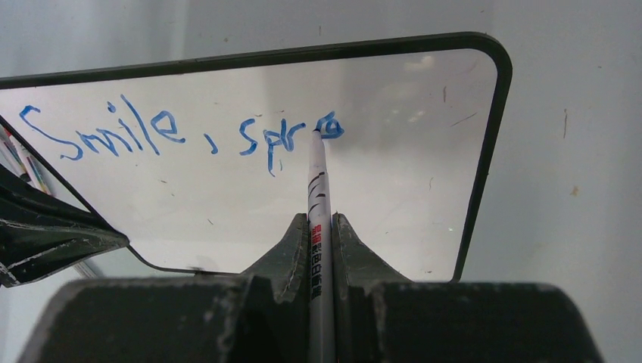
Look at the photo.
- sensor-to-surface at 599,107 distance: 27.0 centimeters
- lens-to-surface at 612,305 distance: 26.2 centimeters
- the surface at 306,149 camera distance: 18.4 centimeters
- the surface at 499,92 distance from viewpoint: 14.1 centimeters
- distance the surface at 232,37 to the surface at 499,92: 29.7 centimeters
- the surface at 232,37 distance to camera: 35.0 centimeters
- camera-to-surface at 54,21 distance: 40.6 centimeters
- the surface at 412,259 distance to camera: 24.3 centimeters
